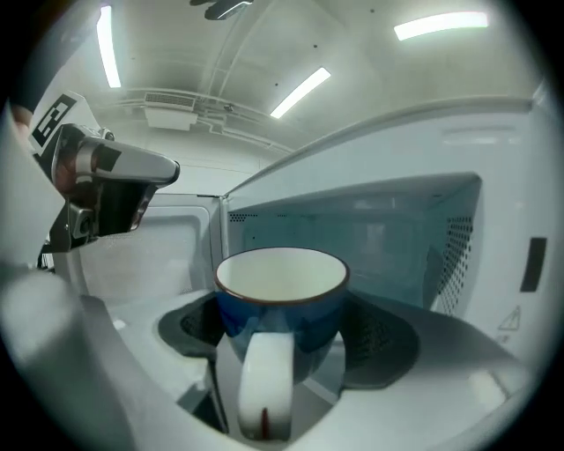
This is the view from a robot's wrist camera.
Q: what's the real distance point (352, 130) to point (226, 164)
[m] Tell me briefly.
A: About 3.48m, straight-line.
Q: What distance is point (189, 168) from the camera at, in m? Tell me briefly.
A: Its depth is about 2.45m.
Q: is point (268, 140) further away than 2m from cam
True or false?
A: True
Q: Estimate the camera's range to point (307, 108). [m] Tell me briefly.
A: Point (307, 108) sits about 2.89m away.
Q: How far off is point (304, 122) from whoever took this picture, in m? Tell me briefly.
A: I'd say 3.49m.
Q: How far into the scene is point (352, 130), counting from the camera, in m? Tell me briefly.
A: I'd estimate 0.09m.
